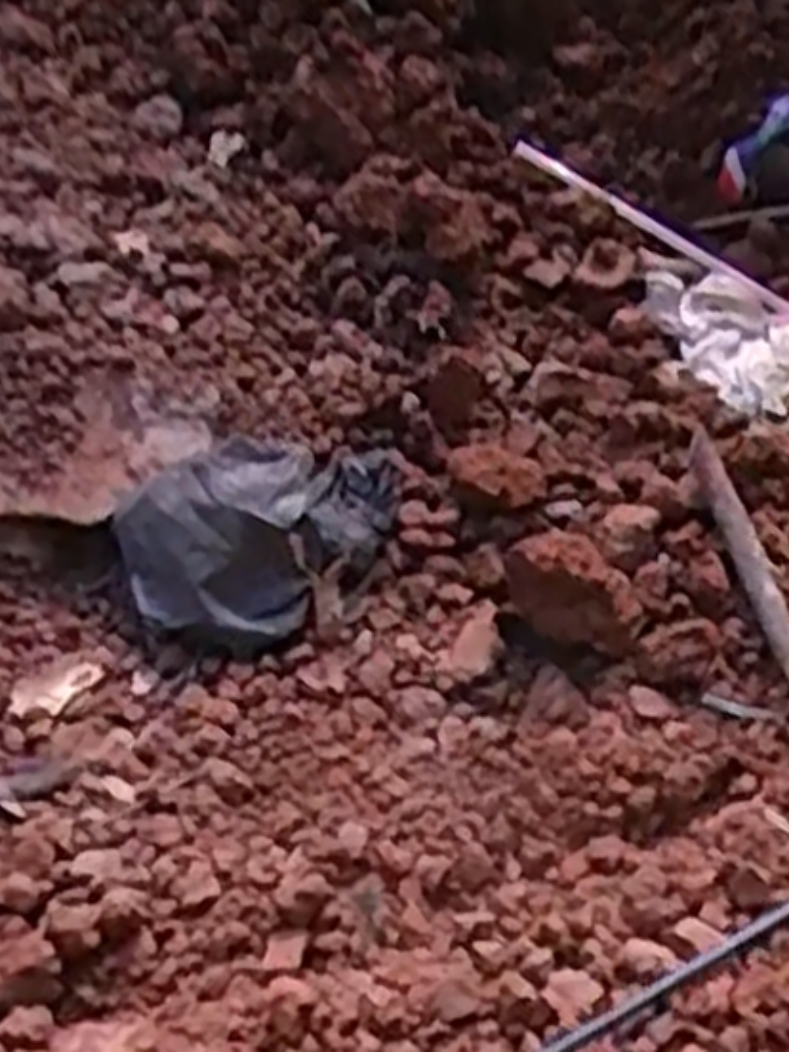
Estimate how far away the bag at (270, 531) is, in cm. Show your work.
Edges: (111, 522), (392, 522)
Actual span ≈ 15.5 cm
Span in pixels = 392 - 111 = 281 px
Focal length ≈ 1450 px
Depth = focal length · actual span / span in pixels = 1450 · 15.5 / 281 = 80.0 cm
